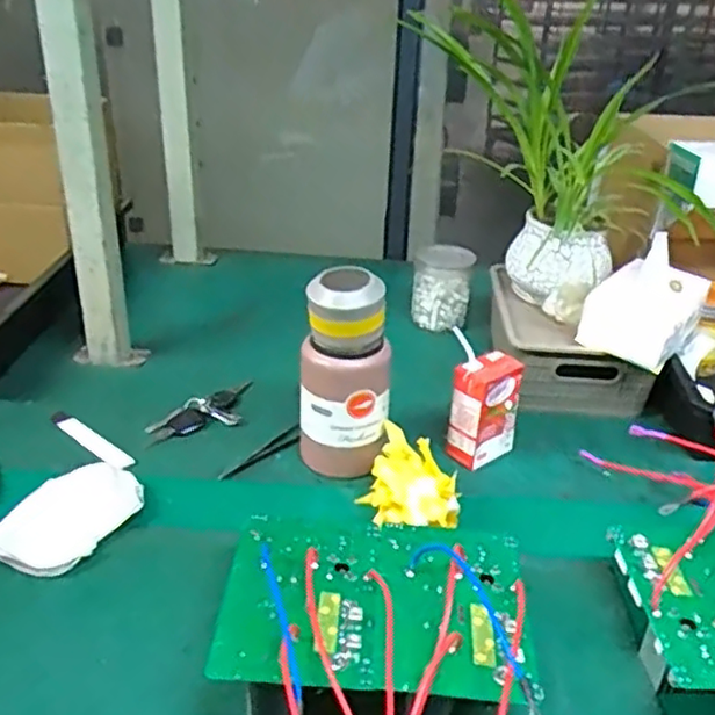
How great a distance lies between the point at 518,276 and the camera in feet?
3.04

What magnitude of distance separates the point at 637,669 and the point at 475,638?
148 mm

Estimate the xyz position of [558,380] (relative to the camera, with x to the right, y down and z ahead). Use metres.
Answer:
(0.226, 0.025, 0.846)

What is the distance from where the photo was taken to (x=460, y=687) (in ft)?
1.61

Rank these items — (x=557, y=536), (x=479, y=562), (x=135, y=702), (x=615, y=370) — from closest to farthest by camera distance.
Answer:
(x=135, y=702), (x=479, y=562), (x=557, y=536), (x=615, y=370)

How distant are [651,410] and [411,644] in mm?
477

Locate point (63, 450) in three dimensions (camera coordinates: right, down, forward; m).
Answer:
(-0.284, 0.090, 0.727)

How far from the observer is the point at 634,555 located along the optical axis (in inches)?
23.38

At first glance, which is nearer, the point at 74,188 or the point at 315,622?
the point at 315,622

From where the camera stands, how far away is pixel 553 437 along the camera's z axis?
0.82m

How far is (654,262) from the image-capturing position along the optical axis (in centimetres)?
81.4

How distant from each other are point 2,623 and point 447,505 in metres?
0.36

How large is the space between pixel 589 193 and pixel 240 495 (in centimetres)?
53.2

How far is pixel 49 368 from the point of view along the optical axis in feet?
2.93

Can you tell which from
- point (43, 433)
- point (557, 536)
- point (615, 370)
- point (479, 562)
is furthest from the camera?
point (615, 370)

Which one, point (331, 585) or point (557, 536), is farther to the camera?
point (557, 536)

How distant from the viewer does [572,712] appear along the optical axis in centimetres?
52.9

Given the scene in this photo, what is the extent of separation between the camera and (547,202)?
0.92 m

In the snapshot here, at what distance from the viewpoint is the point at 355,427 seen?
72.3 cm

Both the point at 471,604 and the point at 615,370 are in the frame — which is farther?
the point at 615,370

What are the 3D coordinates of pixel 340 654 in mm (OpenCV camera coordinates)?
(-11, 197, 501)

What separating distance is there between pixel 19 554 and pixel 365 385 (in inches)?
12.91

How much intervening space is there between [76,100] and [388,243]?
616 mm
